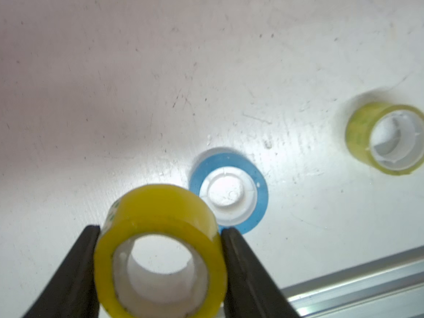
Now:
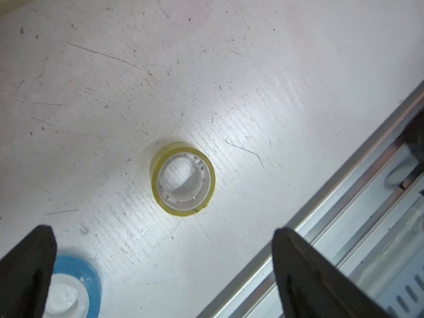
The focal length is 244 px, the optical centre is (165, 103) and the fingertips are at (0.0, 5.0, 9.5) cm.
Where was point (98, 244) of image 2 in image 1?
[275, 163]
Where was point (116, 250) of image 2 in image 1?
[288, 176]
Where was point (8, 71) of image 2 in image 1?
out of view
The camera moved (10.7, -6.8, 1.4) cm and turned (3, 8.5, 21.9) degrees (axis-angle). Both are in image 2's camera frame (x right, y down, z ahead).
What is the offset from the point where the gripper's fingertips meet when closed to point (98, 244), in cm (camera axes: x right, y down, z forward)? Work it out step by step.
In image 1: (275, 163)
Lens distortion: small
Without the rotation = (275, 163) rotated by (-3, -8.5, -21.9) degrees = (251, 136)
Parallax in x = 251 - 98 = 153 px
Pixels from centre = 251 - 165 = 86 px
Depth = (focal length × move right - pixels from centre × move ahead) / parallax = (244 × 10.7 - 86 × 1.4) / 153 = (2610.8 - 120.4) / 153 = 2490.4 / 153 = 16.3 cm
Right of the camera ≈ -4.4 cm
Down from the camera ≈ 8.8 cm
Offset = (right, down, depth) - fingertips = (-4.4, 8.8, 16.3) - (0.0, 5.0, 9.5) = (-4.4, 3.8, 6.8) cm
Is that point where the fingertips would close? no
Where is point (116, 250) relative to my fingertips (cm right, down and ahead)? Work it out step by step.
In image 1: (288, 176)
Lens distortion: small
Without the rotation = (288, 176) rotated by (-3, -8.5, -21.9) degrees = (266, 142)
Parallax in x = 266 - 116 = 150 px
Pixels from centre = 266 - 165 = 101 px
Depth = (focal length × move right - pixels from centre × move ahead) / parallax = (244 × 10.7 - 101 × 1.4) / 150 = (2610.8 - 141.4) / 150 = 2469.4 / 150 = 16.5 cm
Right of the camera ≈ -3.3 cm
Down from the camera ≈ 9.3 cm
Offset = (right, down, depth) - fingertips = (-3.3, 9.3, 16.5) - (0.0, 5.0, 9.5) = (-3.3, 4.3, 7.0) cm
Is that point where the fingertips would close? no
